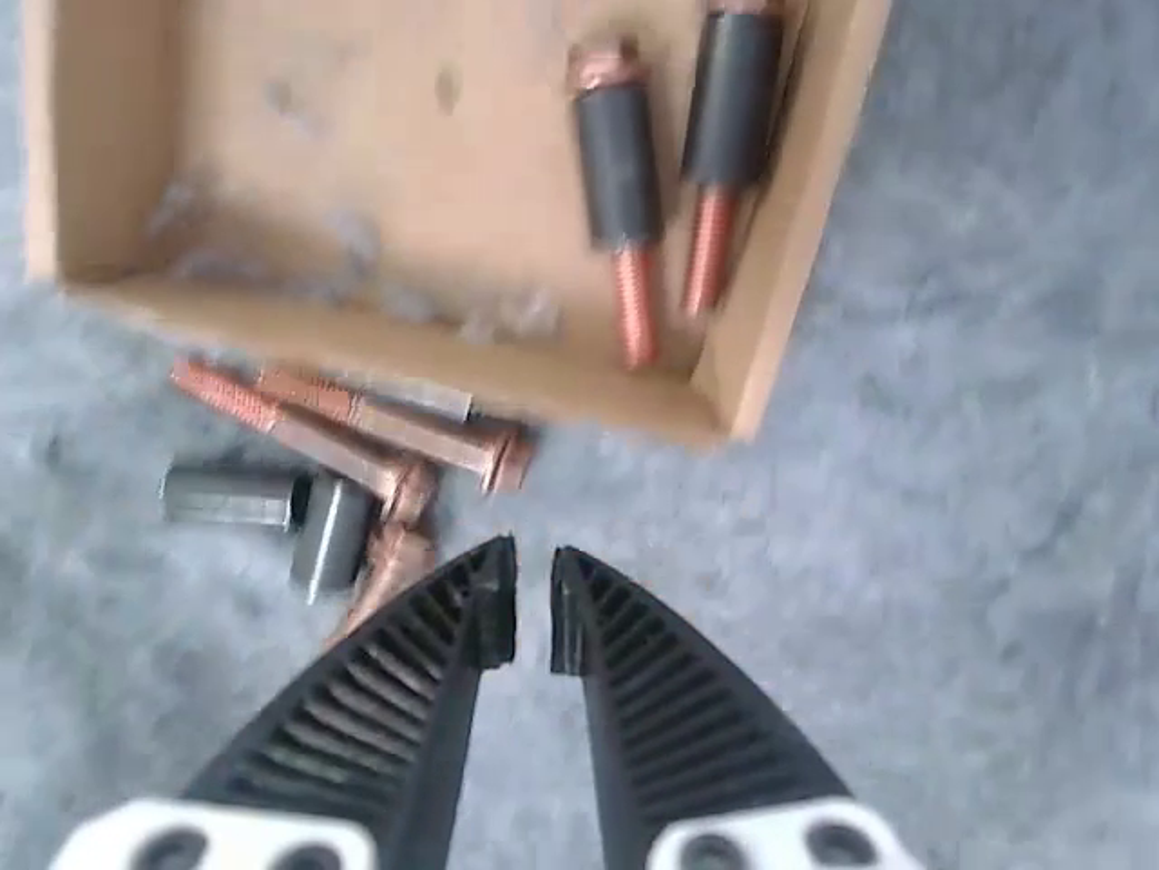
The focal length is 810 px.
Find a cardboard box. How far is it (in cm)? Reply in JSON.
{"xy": [417, 116], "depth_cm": 19.4}
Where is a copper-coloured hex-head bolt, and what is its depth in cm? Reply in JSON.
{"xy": [493, 452], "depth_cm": 20.8}
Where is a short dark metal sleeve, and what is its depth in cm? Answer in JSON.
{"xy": [613, 118], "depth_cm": 18.7}
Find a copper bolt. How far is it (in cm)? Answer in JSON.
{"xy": [401, 557], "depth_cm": 21.8}
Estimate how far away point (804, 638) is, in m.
0.230
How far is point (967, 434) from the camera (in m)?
0.209
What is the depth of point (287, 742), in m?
0.086
